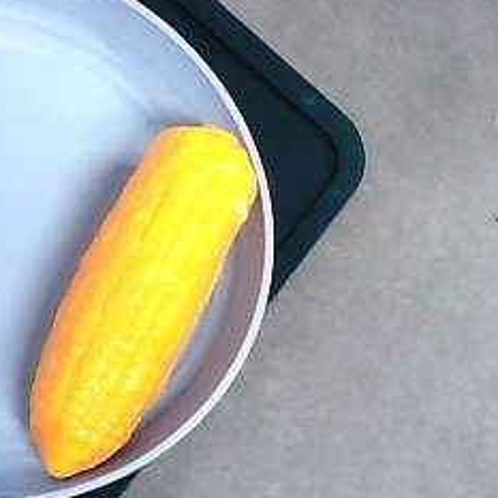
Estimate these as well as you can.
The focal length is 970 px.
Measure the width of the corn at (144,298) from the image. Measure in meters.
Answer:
0.047 meters.
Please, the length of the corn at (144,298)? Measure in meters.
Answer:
0.140 meters.
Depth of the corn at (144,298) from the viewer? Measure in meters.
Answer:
0.340 meters.
